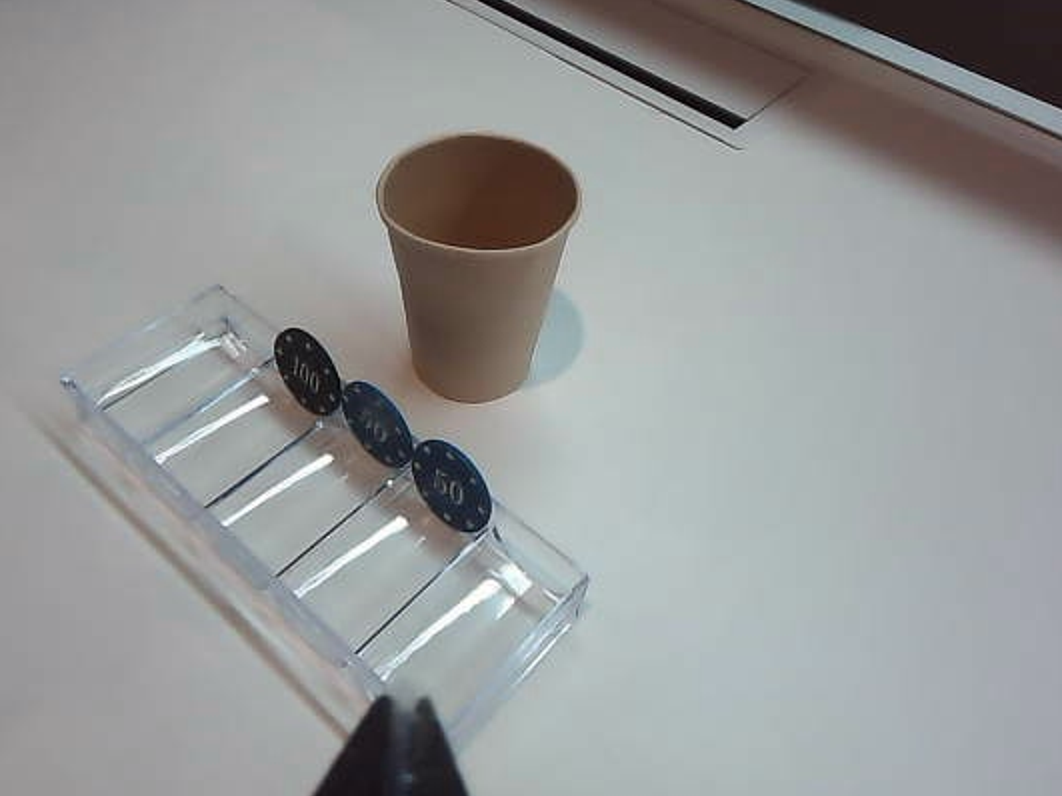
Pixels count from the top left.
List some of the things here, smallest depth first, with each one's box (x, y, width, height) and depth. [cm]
- black poker chip: [412, 440, 80, 94]; 33.1 cm
- clear plastic chip tray: [62, 288, 526, 456]; 33.5 cm
- black poker chip: [344, 382, 70, 86]; 34.7 cm
- black poker chip: [274, 328, 68, 88]; 36.4 cm
- brown paper cup: [376, 134, 204, 268]; 37.5 cm

